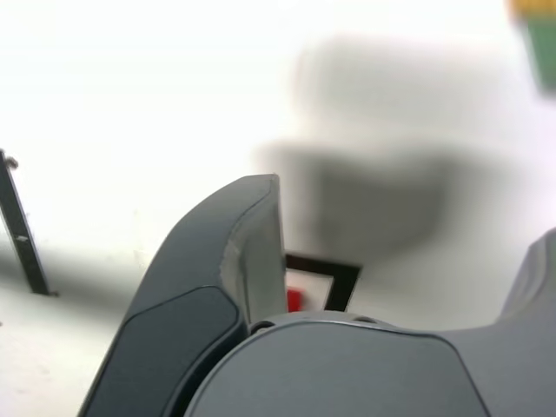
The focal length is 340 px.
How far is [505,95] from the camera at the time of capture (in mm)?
176

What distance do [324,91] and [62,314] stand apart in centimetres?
32.1

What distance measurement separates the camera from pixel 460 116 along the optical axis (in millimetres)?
185

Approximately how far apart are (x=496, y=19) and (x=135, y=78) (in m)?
0.193

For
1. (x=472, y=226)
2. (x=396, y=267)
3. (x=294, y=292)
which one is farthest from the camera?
(x=294, y=292)

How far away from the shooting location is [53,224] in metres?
0.269

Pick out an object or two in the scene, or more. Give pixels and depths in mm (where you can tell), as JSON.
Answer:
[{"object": "green cube", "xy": [545, 52]}, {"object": "red cube", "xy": [294, 300], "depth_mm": 269}]

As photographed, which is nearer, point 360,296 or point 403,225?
point 403,225

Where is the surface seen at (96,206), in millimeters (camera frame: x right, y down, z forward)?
(-134, -2, 253)

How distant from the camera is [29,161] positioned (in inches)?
9.46

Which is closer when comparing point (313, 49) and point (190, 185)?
point (313, 49)

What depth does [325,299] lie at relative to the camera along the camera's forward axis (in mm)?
270

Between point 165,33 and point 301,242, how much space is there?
0.156 metres

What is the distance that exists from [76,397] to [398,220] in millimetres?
439

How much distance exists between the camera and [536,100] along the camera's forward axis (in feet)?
0.576

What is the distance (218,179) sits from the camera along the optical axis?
0.226 metres

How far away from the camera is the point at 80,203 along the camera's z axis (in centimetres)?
25.4

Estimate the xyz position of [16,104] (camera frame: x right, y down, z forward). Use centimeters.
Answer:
(-16.9, -6.8, 21.8)
